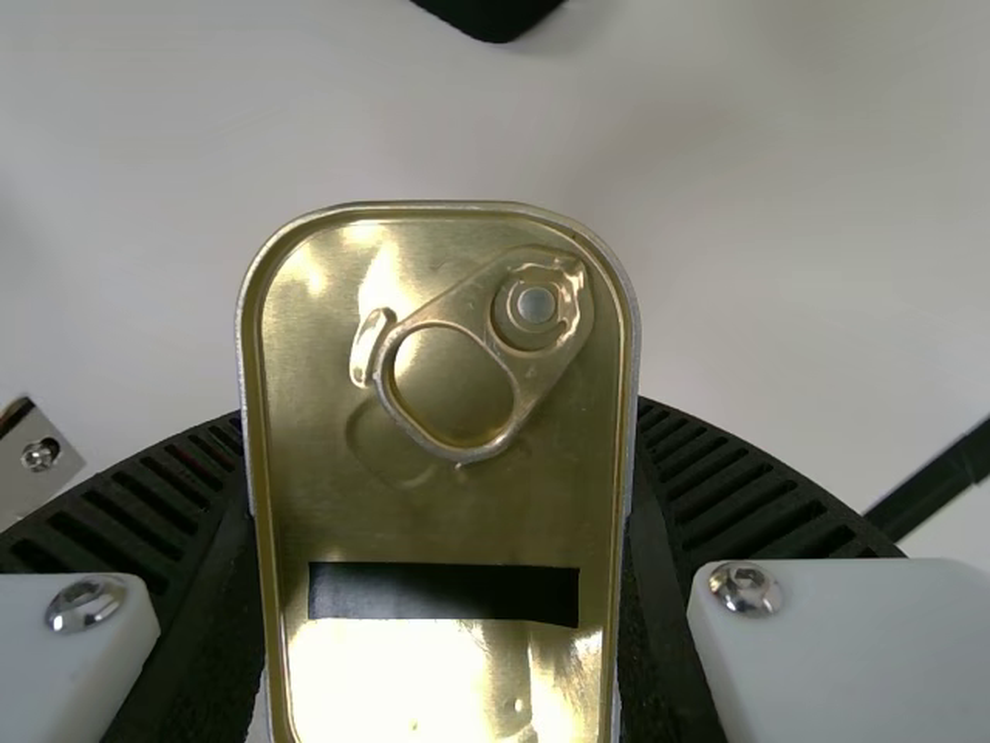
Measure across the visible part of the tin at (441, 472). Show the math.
Physical span ≈ 5.3 cm
Opposite edges: (249, 472), (631, 472)
Span in the image = 631 - 249 = 382 px
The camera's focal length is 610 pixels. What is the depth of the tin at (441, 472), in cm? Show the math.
Distance = focal length * physical span / span in the image = 610 * 5.3 / 382 = 8.5 cm
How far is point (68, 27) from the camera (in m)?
0.23
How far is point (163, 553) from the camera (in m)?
0.08
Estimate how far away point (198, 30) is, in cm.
22.7
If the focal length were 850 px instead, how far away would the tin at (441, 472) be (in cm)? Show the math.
Distance = focal length * physical span / span in the image = 850 * 5.3 / 382 = 11.8 cm
